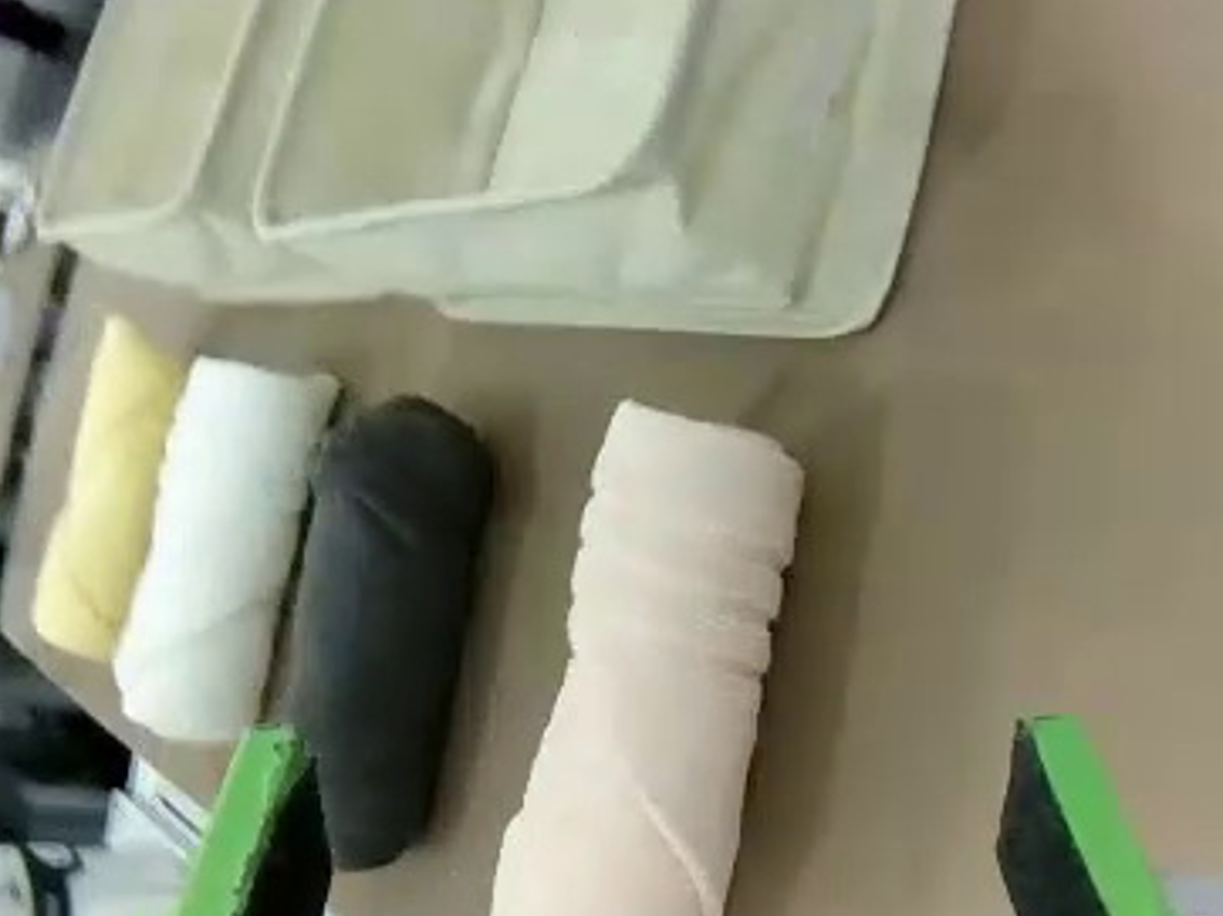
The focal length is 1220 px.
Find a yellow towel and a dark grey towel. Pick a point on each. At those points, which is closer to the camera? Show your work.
Yellow towel: at (103, 532), depth ≈ 73.9 cm
Dark grey towel: at (403, 474), depth ≈ 52.1 cm
Compare the depths: 52.1 < 73.9
Answer: dark grey towel
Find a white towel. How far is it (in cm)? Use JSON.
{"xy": [194, 654], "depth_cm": 61.6}
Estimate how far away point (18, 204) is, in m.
2.086
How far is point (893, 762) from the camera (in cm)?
39.8
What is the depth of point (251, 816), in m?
0.118
